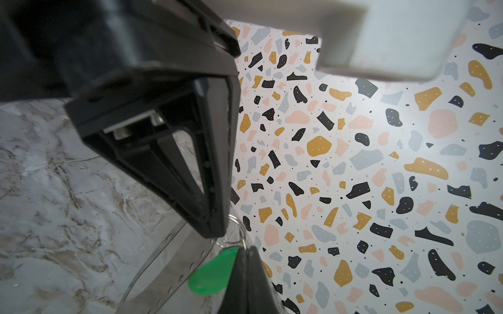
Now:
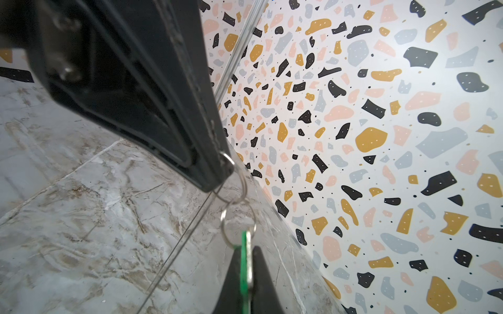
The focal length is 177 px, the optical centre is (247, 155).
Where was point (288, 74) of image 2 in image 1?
[260, 68]
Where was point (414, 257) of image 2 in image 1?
[332, 245]
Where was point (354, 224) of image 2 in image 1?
[293, 216]
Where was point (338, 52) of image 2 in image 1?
[307, 62]
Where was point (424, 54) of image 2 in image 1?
[369, 86]
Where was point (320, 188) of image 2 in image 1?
[271, 181]
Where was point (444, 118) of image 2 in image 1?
[372, 141]
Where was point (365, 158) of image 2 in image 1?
[311, 161]
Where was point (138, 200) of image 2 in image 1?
[73, 169]
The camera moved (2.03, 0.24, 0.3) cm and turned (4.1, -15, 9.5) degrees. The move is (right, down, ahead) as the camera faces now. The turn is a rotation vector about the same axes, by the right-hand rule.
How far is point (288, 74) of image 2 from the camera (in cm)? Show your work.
Same point in image 1: (260, 68)
Lens distortion: small, but non-square pixels can throw off triangulation
Depth by eye ≈ 60.2 cm
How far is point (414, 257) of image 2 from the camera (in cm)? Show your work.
Same point in image 1: (332, 245)
Lens distortion: small, but non-square pixels can throw off triangulation
Depth by eye ≈ 38.3 cm
